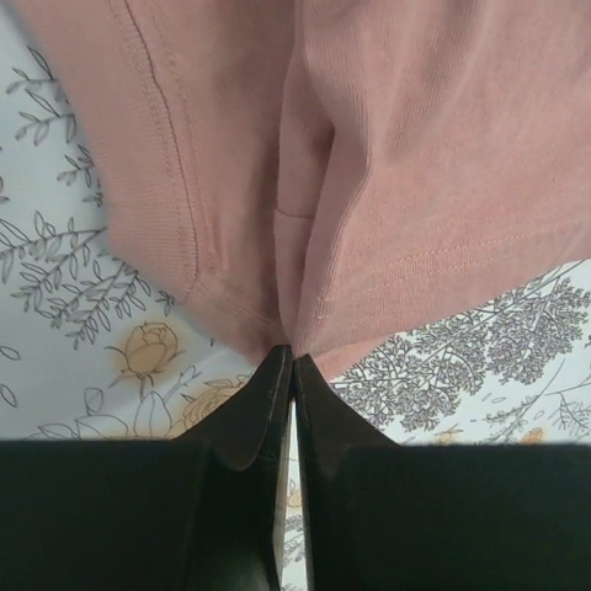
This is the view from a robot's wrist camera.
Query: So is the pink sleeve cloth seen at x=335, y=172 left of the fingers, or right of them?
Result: right
